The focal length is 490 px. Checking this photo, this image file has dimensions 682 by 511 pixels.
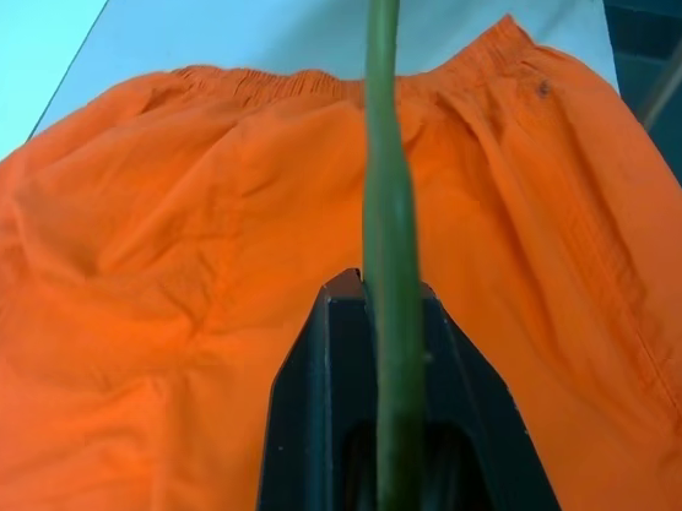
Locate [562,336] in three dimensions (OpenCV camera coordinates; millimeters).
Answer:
(85, 31, 187)

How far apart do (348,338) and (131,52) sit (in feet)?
1.173

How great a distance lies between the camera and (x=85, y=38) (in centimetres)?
36.5

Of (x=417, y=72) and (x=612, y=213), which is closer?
(x=612, y=213)

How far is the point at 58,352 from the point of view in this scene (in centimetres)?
20.5

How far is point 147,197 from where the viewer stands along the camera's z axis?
0.780ft

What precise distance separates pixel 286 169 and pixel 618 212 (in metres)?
0.146

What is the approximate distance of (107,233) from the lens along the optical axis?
230 mm

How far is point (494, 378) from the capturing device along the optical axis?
6.9cm

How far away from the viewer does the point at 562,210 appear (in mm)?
215

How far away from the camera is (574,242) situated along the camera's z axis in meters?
0.207

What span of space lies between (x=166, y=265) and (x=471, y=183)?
147mm

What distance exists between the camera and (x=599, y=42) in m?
0.294

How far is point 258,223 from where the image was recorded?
22.3 centimetres

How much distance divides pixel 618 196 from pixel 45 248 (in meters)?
0.262

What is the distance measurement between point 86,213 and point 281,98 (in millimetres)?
123

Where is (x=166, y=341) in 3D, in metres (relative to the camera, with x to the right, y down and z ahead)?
(-0.074, 0.036, 0.200)

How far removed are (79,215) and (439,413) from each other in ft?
0.751

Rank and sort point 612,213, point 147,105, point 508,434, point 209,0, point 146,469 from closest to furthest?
1. point 508,434
2. point 146,469
3. point 612,213
4. point 147,105
5. point 209,0

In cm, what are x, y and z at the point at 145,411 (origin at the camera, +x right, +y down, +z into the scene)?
(-7.5, 6.0, 18.1)

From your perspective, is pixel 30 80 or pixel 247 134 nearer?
pixel 247 134

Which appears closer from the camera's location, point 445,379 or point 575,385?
point 445,379

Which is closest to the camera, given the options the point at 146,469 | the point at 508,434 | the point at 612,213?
the point at 508,434
